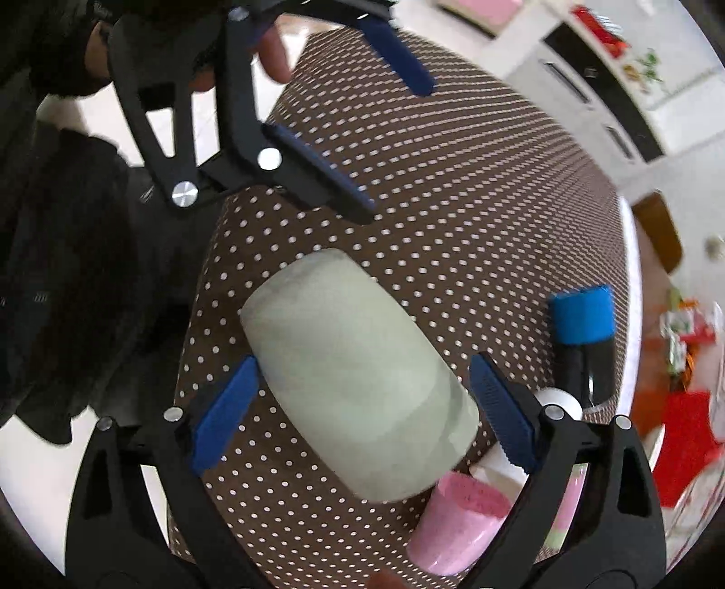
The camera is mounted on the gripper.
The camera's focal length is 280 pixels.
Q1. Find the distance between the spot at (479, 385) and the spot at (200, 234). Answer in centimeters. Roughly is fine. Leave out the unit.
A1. 31

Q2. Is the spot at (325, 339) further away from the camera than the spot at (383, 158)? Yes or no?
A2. No.

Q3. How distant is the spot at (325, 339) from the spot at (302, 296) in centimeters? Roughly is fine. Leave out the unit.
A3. 2

